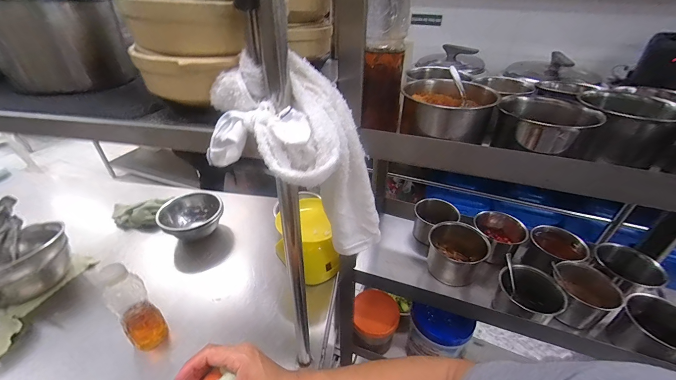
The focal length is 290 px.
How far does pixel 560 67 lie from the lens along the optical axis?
52.40 inches

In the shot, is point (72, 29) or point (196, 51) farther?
point (72, 29)

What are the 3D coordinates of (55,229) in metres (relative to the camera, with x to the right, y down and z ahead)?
(-0.760, 0.106, 0.787)

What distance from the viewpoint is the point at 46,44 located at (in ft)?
1.175

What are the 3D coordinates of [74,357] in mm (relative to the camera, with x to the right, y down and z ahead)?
(-545, 347, 605)

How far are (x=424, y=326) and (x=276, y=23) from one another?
0.764m

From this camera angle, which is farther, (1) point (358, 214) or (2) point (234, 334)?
(2) point (234, 334)

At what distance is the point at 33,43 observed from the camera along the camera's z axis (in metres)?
0.354

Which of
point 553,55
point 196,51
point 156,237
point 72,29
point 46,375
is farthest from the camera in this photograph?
point 553,55

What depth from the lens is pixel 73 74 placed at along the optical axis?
0.384m

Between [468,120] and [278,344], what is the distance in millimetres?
567

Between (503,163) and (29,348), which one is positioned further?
(29,348)

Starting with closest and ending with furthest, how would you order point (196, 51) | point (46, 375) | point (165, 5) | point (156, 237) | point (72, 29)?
point (165, 5) → point (196, 51) → point (72, 29) → point (46, 375) → point (156, 237)

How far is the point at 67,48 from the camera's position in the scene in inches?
14.48

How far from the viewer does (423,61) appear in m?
1.526

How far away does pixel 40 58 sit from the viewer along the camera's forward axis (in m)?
0.363

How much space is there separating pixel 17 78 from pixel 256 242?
2.009 feet

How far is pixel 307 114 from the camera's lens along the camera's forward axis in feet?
0.894

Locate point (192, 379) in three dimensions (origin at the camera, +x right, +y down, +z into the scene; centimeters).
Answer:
(-18.1, 23.5, 36.2)

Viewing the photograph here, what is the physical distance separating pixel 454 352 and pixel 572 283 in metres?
0.326

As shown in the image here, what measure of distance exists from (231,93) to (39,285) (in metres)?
0.827

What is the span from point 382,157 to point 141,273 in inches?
27.41

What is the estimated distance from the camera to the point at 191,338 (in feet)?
2.101
